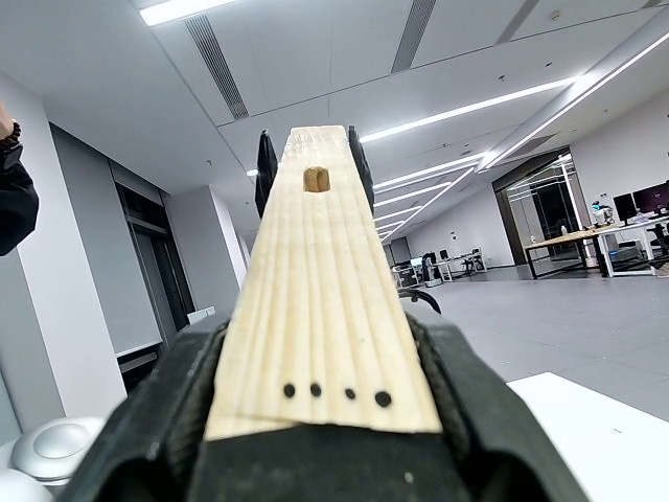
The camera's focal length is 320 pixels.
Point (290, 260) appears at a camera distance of eighty-three millimetres.
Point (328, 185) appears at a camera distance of one hundred nine millimetres.
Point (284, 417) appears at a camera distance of sixty millimetres.
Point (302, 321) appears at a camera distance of seventy millimetres.
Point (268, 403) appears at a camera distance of sixty-one millimetres.
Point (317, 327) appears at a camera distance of sixty-nine millimetres.
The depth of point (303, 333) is sixty-eight millimetres.
